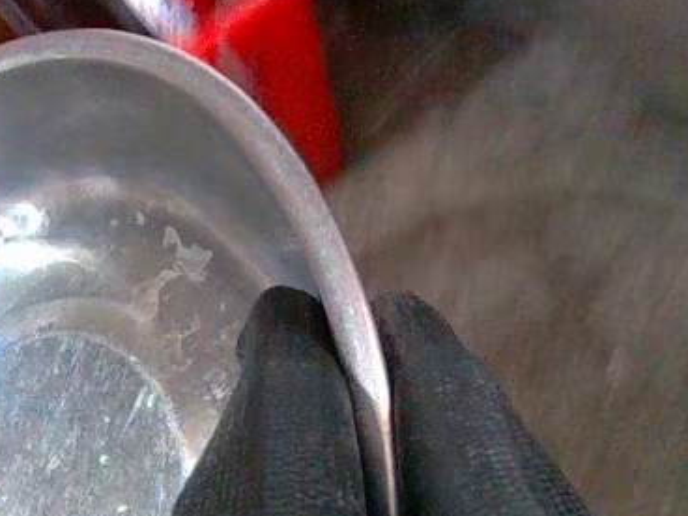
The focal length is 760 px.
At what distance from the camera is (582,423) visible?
176mm

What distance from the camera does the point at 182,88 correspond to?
0.110 metres

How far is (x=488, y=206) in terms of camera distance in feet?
0.808

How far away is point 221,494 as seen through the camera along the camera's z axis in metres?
0.062

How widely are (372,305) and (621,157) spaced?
0.165 meters

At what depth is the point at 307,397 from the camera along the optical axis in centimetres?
7.0

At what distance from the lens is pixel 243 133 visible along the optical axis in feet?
0.325

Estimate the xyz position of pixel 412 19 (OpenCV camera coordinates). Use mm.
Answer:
(32, -115, 367)

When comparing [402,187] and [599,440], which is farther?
[402,187]

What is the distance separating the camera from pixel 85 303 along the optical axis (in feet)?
0.500

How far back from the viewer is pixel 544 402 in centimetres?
18.5

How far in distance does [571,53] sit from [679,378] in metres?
0.149

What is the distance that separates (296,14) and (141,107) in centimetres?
13.2

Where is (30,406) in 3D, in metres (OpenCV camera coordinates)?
(-0.065, 0.031, 0.151)

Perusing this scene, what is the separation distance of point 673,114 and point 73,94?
0.579ft

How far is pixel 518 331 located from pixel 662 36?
0.086m

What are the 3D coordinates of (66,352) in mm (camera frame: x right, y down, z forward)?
(-58, 20, 152)

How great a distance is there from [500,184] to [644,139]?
0.044 m

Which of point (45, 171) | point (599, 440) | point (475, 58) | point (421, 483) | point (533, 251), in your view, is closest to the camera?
point (421, 483)

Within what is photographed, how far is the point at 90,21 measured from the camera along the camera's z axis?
10.21 inches

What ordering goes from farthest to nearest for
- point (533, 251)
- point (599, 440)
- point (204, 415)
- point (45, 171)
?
point (533, 251) > point (599, 440) > point (45, 171) > point (204, 415)

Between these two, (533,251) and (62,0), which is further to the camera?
(62,0)

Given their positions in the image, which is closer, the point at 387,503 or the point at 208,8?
the point at 387,503
